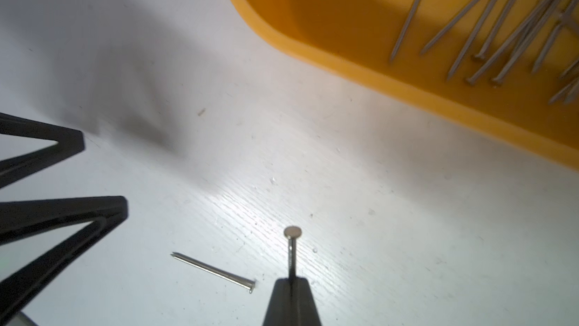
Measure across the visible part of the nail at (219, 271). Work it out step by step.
Real size ≈ 7.0 cm
Edge pixels: (175, 252), (253, 287)
Size in pixels = sqrt((253 - 175)^2 + (287 - 252)^2) = 85 px
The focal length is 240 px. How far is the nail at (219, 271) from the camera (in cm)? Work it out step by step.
Depth = focal length * real size / size in pixels = 240 * 7.0 / 85 = 19.8 cm
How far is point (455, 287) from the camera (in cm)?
15.4
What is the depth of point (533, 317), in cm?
14.7
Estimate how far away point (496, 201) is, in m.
0.141
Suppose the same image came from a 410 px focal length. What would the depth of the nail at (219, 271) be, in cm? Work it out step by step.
Depth = focal length * real size / size in pixels = 410 * 7.0 / 85 = 33.8 cm
